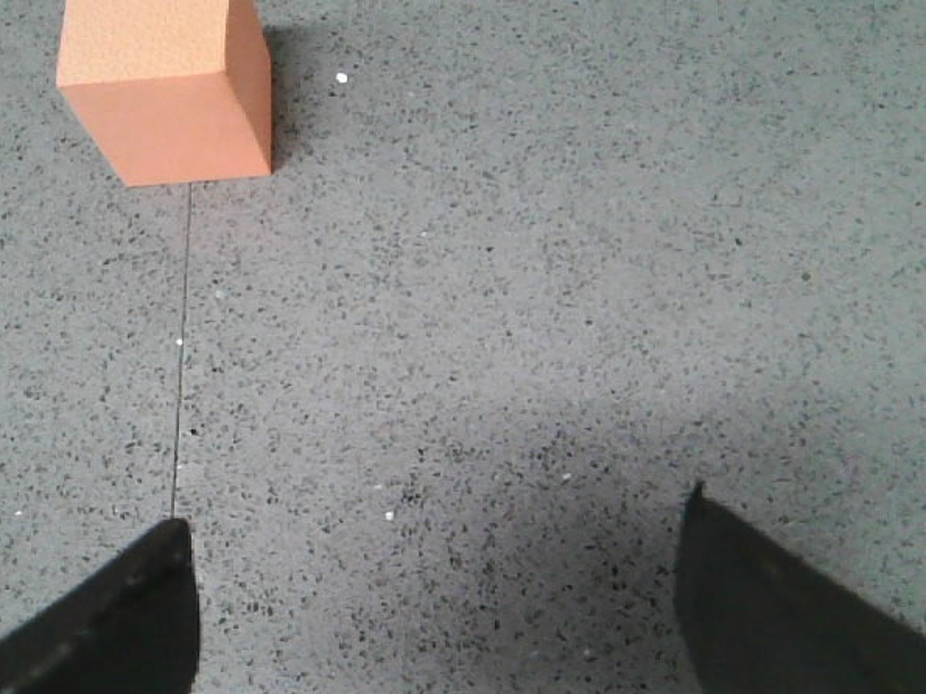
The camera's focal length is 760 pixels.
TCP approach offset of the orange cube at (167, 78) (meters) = 0.18
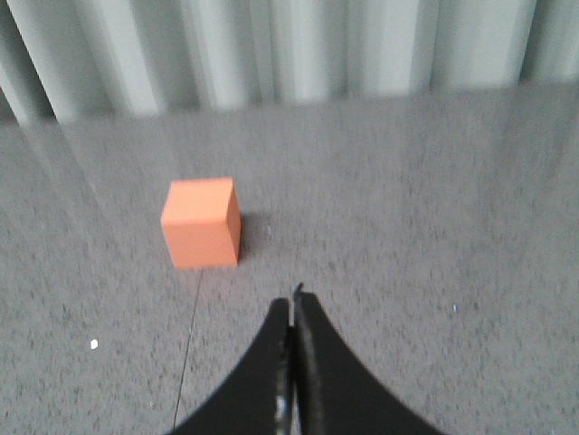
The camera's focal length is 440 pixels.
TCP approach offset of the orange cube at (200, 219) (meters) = 0.26
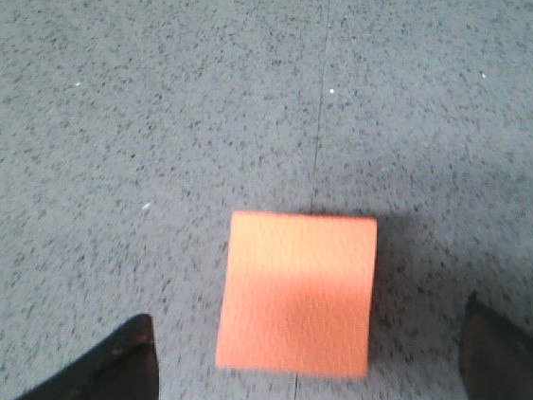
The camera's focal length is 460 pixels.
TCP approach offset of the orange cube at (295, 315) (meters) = 0.06
